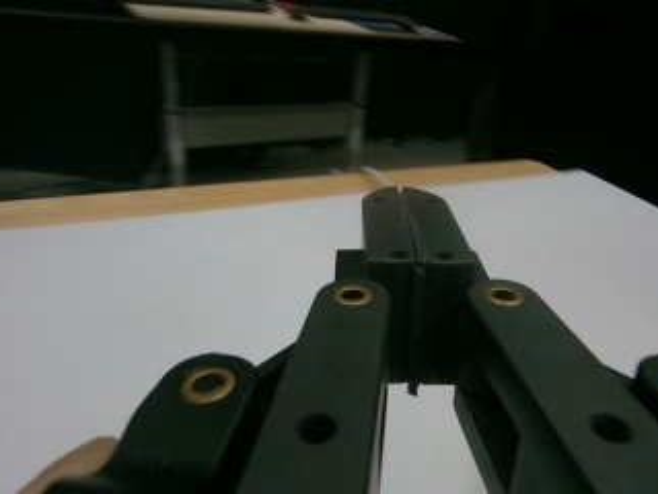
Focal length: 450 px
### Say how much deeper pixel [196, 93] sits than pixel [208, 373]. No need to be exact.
2078 mm

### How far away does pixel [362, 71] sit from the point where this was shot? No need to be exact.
1930 mm

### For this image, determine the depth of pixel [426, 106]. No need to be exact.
2569 mm

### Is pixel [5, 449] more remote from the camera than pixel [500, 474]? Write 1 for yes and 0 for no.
1

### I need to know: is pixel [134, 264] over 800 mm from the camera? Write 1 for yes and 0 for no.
0

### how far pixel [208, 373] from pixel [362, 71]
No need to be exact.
2030 mm

